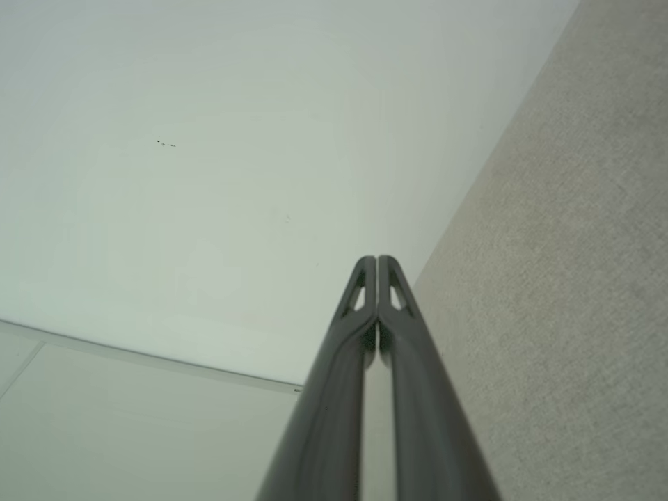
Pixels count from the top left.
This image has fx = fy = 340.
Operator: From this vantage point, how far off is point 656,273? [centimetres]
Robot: 14.7
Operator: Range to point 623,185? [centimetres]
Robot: 17.8
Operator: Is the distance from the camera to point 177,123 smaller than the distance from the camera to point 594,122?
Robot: no
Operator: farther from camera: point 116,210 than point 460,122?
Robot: yes
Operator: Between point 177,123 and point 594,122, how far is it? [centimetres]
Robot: 65.4
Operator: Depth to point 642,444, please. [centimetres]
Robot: 13.6
